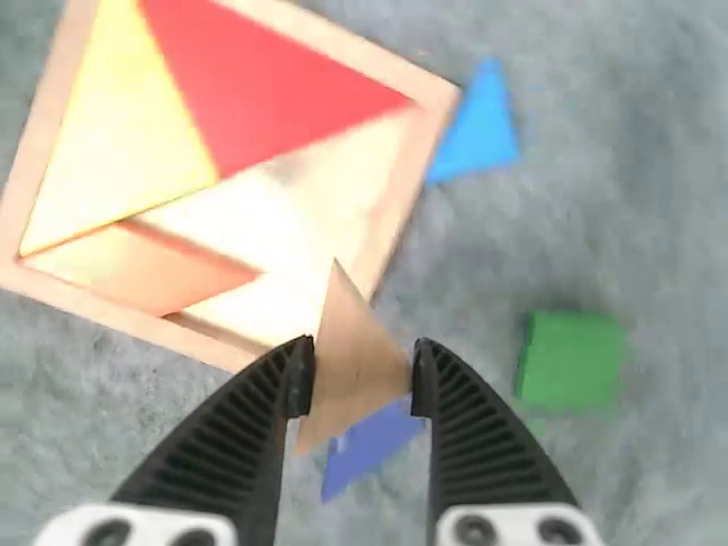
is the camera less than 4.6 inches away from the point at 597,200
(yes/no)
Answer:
no
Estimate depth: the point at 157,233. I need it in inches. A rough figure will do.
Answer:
7 inches
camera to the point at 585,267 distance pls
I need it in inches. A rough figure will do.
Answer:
8 inches
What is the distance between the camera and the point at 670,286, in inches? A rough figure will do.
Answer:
8 inches
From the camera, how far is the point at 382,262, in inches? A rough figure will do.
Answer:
7 inches
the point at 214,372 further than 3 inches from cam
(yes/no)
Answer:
yes
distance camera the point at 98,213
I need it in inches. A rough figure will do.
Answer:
7 inches
